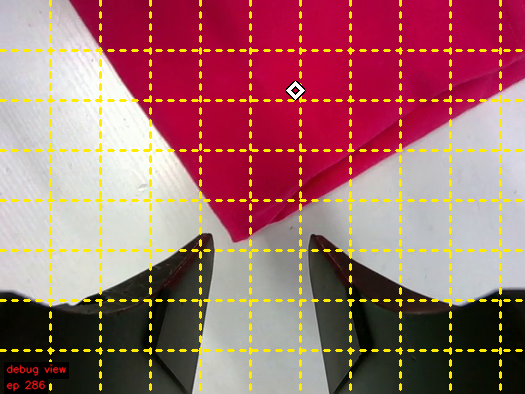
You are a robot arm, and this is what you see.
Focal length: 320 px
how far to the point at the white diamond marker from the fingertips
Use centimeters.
Around 8.8cm to the point at the white diamond marker.
